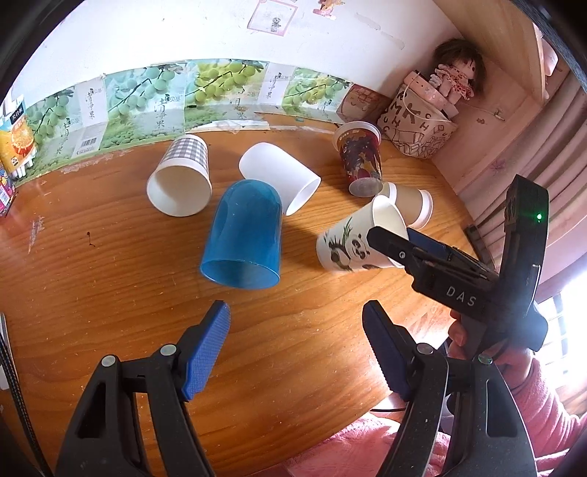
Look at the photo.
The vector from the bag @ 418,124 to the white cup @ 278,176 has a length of 0.460 m.
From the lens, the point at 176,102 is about 0.317 m away.
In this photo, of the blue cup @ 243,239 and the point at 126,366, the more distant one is the blue cup @ 243,239.
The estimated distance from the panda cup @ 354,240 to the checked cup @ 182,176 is 0.195 m.
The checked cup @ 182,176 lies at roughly 0.220 m from the camera.
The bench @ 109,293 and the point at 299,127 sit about 0.425 m from each other.
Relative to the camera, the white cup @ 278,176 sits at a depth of 0.250 m.
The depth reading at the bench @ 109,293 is 0.167 m.
